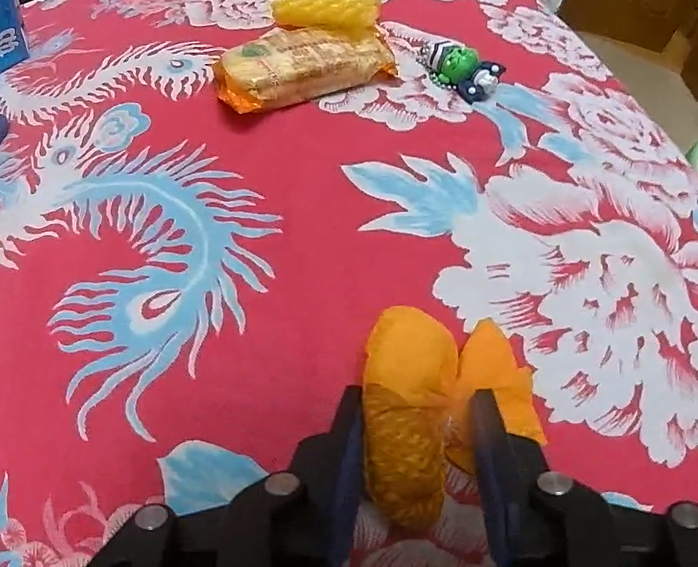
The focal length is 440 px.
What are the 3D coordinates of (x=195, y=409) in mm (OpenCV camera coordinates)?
(-49, 38, 129)

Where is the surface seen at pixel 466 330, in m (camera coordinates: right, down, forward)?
(0.041, 0.016, 0.150)

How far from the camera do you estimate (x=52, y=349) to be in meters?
0.133

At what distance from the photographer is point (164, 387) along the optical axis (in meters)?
0.131

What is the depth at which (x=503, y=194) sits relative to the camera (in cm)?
18.6

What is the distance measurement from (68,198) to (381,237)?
0.458ft

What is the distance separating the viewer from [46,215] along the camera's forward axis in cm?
16.0

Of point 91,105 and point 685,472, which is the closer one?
point 685,472

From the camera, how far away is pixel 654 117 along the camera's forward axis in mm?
1313

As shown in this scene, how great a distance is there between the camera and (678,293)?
0.167 meters

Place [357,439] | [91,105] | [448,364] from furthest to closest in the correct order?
[91,105] → [448,364] → [357,439]

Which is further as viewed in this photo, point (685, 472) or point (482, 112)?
point (482, 112)

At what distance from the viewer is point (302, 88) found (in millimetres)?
197

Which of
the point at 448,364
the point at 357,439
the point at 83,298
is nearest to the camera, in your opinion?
the point at 357,439

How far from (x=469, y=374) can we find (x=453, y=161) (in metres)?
0.108

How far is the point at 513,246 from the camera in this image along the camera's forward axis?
6.74 inches

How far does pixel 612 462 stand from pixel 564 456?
0.067ft

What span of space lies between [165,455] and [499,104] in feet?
0.755

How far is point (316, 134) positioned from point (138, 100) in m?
0.102

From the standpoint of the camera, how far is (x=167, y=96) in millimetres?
203

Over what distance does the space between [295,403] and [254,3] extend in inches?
10.80

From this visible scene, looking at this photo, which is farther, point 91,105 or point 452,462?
point 91,105

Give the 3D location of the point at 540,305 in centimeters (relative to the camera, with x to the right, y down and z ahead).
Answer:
(7.2, 0.9, 15.7)
